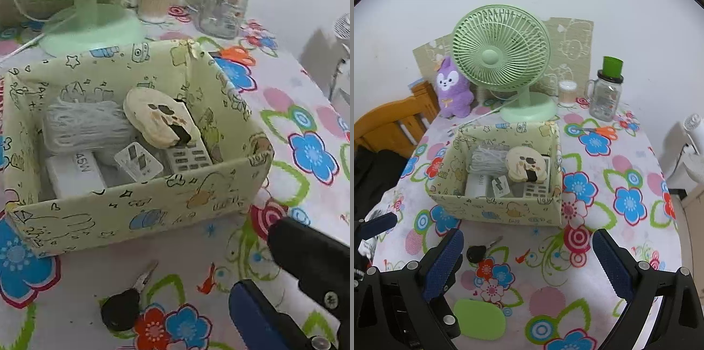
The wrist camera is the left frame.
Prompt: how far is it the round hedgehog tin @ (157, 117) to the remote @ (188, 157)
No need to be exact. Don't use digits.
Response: five centimetres

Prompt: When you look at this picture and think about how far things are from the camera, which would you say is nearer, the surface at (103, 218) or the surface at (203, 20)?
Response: the surface at (103, 218)

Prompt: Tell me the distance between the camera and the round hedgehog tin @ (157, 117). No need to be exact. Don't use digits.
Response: twenty-seven centimetres

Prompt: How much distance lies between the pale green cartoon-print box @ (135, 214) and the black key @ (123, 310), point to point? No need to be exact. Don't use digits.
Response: nine centimetres

